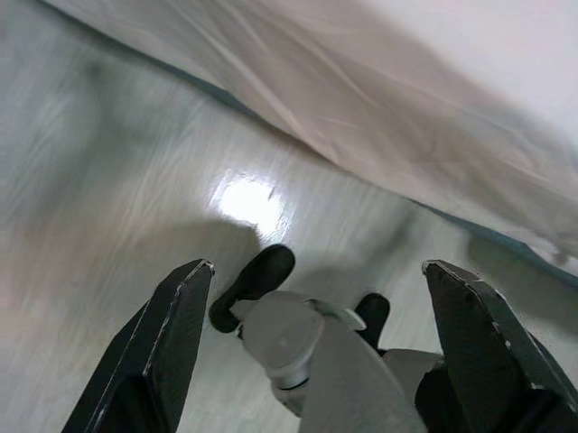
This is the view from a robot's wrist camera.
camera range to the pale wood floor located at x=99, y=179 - 601 mm
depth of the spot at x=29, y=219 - 585 mm
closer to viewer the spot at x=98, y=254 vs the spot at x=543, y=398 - The spot at x=543, y=398
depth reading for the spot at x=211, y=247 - 653 mm
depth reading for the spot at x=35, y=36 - 568 mm
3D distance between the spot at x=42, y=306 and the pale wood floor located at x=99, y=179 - 229 mm
